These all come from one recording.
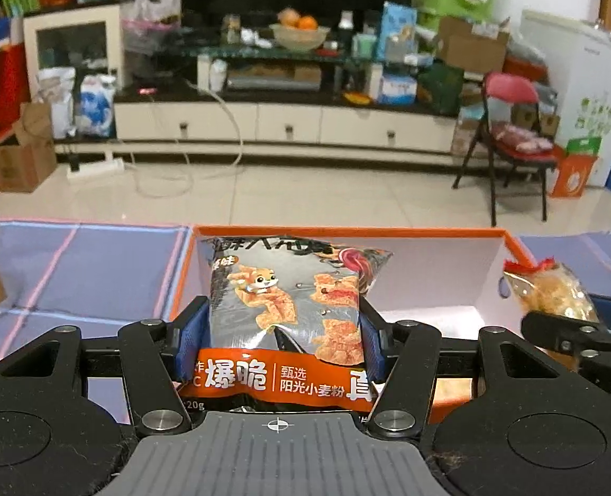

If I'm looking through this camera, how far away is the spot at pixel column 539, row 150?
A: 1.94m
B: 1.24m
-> B
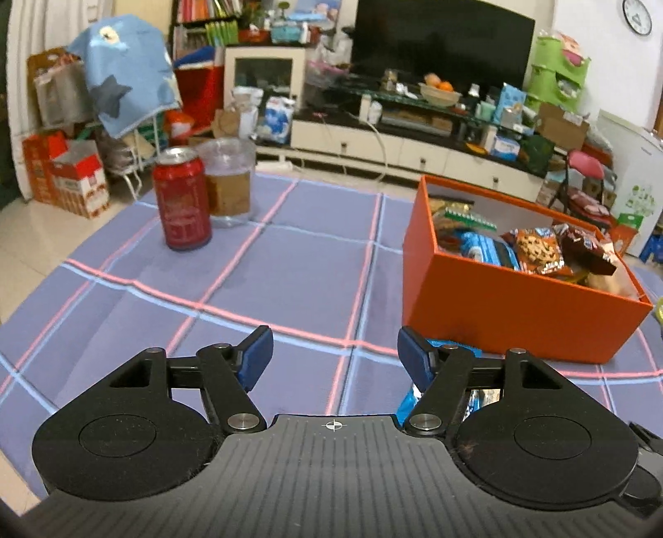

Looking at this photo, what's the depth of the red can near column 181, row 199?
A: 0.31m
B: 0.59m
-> A
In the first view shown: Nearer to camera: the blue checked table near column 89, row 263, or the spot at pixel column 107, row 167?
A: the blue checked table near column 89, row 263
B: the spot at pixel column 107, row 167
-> A
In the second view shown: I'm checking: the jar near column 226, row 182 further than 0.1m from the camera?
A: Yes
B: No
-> A
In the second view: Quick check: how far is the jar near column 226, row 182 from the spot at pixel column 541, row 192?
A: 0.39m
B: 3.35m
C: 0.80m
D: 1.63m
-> D
